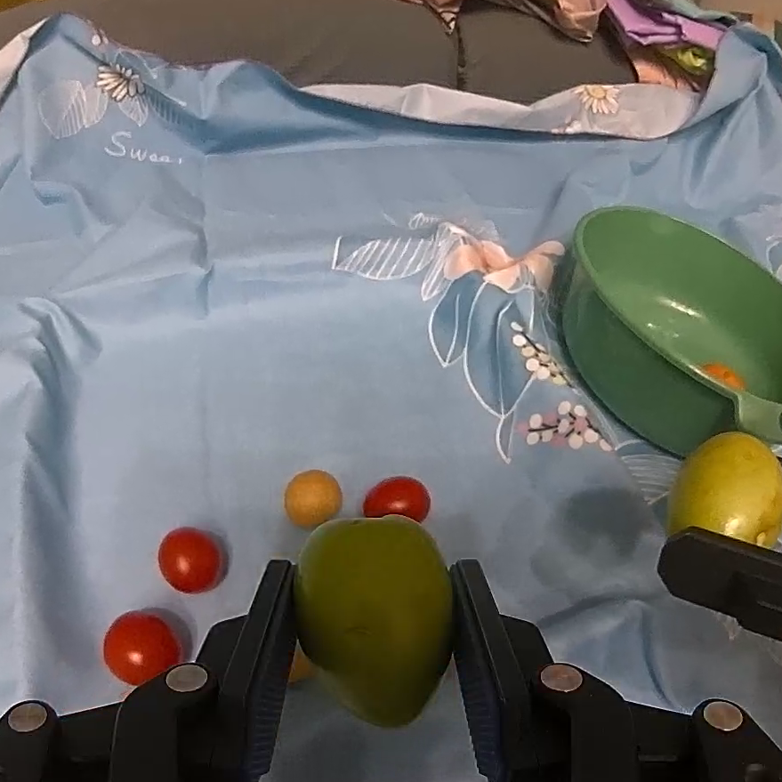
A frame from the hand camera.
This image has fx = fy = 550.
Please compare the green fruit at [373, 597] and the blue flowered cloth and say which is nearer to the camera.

the green fruit

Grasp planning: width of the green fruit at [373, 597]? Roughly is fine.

about 0.03 m

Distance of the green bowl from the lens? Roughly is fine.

about 0.39 m

